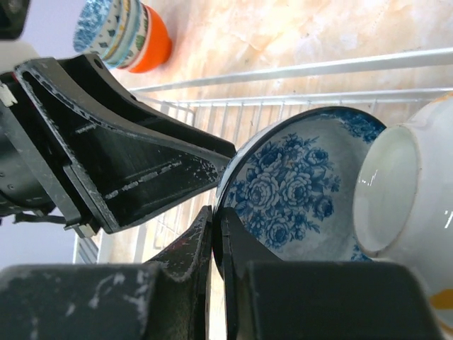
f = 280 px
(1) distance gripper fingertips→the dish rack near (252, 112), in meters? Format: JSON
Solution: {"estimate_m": 0.212}
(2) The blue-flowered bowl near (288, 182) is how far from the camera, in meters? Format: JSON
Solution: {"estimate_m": 0.158}
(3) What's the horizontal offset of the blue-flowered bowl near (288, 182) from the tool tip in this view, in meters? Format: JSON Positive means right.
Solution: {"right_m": 0.039}
